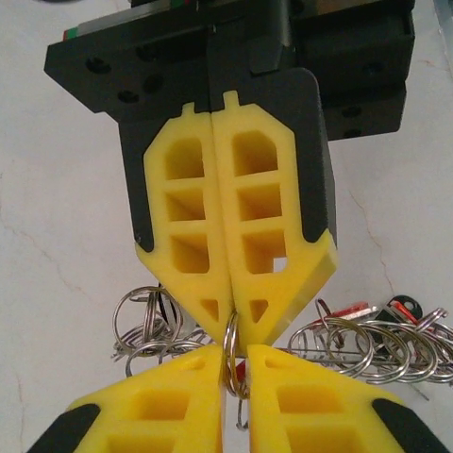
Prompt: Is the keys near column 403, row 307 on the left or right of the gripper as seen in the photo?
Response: right

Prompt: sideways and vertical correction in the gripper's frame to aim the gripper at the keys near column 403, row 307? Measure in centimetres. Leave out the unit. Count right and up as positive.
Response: 11.6, -8.7

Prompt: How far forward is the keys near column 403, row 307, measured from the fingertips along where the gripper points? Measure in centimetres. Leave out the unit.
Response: 13.5

